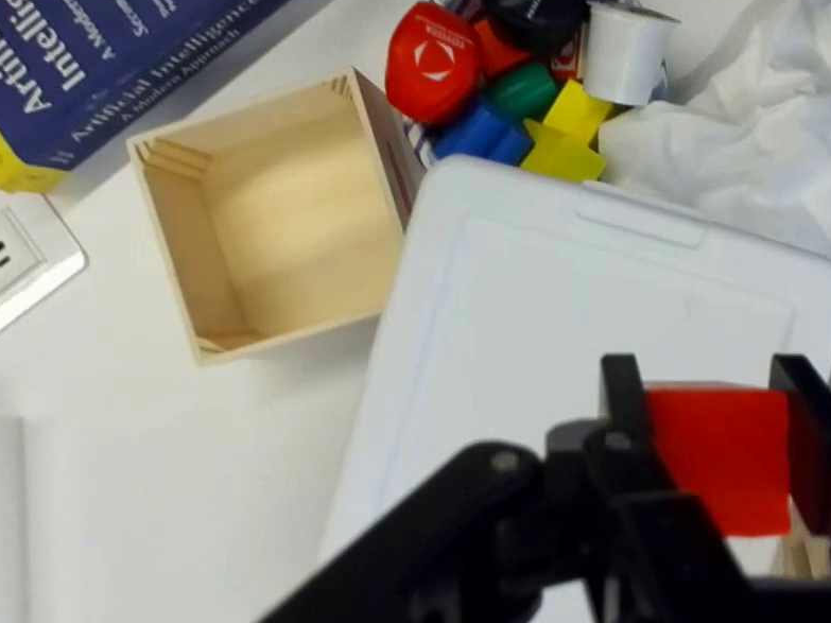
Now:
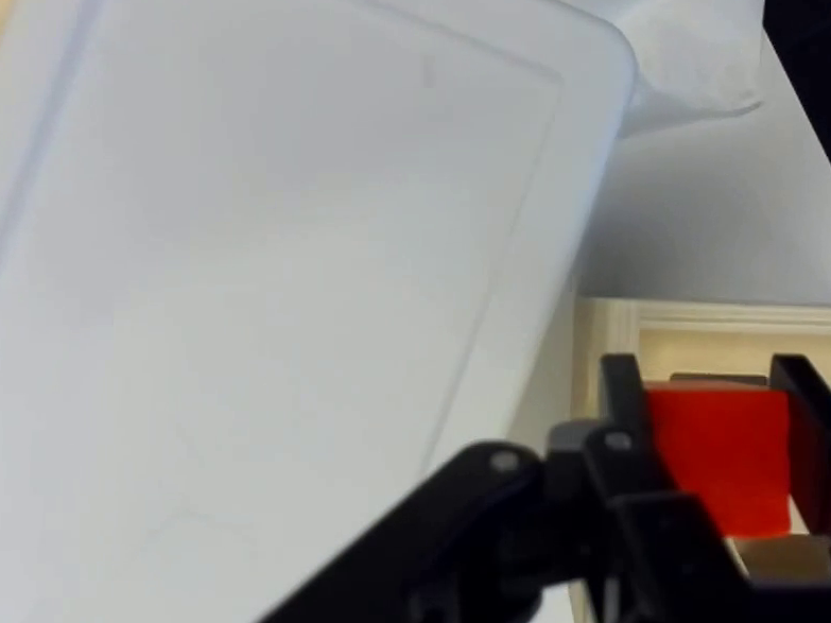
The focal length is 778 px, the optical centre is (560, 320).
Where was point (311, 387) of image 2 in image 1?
hidden
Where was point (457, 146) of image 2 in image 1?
[716, 363]
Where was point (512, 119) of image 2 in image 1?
[757, 340]
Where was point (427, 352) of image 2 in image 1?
hidden
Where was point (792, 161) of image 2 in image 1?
out of view
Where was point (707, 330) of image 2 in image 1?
out of view
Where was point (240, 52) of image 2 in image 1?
[549, 306]
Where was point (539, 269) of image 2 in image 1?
hidden
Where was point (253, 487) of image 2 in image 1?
out of view
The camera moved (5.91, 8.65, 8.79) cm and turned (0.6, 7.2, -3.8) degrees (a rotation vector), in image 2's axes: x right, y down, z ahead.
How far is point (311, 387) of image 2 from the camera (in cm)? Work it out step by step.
Match in image 1: hidden, so can't triangulate
Depth by eye ≈ 27.0 cm
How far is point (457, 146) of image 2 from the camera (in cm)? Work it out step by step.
Match in image 1: (716, 363)
Lens distortion: small
Without the rotation = (716, 363) rotated by (-0.6, -7.2, 3.8) degrees = (613, 377)
Disparity in y = 377 - 146 = 231 px
Pixels from centre = 377 - 320 = 57 px
Depth = (focal length × move down - pixels from centre × move ahead) / disparity = (778 × 8.65 - 57 × 8.79) / 231 = (6729.7 - 501.03) / 231 = 6228.67 / 231 = 27.0 cm
